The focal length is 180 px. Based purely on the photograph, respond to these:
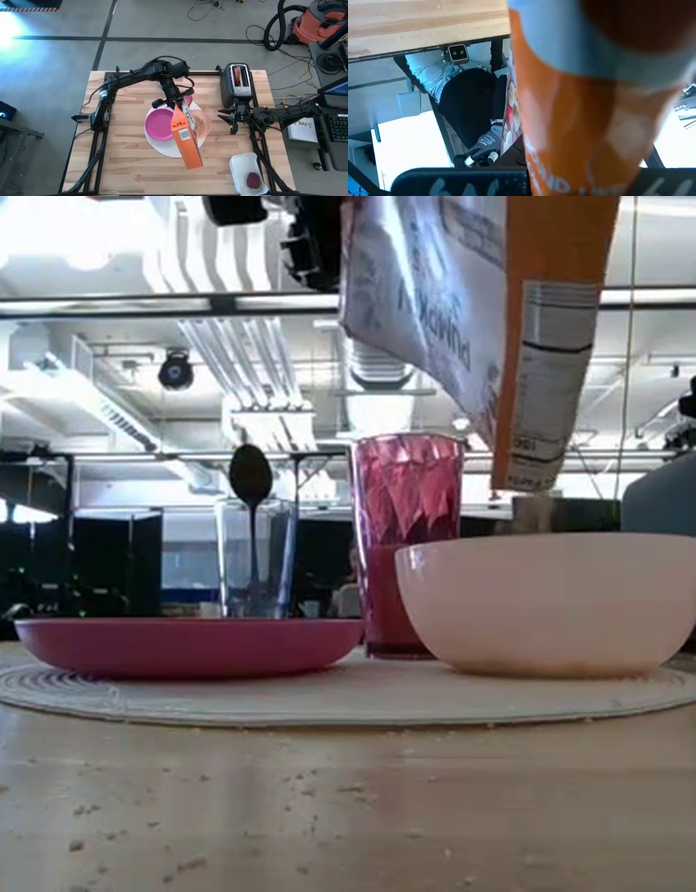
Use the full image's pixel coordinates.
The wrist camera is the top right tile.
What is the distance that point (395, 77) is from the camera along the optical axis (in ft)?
5.872

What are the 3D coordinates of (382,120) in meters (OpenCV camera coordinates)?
(-2.115, 0.314, 2.614)

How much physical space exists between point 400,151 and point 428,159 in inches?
15.85

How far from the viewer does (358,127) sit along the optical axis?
2.531 metres

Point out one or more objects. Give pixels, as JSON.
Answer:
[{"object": "box", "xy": [593, 109]}]

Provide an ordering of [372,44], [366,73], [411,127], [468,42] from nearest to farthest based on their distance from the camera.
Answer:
1. [372,44]
2. [468,42]
3. [366,73]
4. [411,127]

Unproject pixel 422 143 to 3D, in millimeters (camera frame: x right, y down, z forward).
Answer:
(-1380, 596, 2381)

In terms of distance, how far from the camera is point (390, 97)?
2107 millimetres

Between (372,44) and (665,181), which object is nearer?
(665,181)

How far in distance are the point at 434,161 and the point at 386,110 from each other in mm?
973

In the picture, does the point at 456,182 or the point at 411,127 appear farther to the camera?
the point at 411,127

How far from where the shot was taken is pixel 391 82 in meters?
1.837

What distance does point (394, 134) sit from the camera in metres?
2.420

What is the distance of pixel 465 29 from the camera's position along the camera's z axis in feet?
1.439

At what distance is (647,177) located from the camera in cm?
3.6

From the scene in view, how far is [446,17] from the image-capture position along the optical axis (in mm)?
382

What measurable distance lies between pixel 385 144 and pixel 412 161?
0.464m

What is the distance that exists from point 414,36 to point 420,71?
1.444 feet
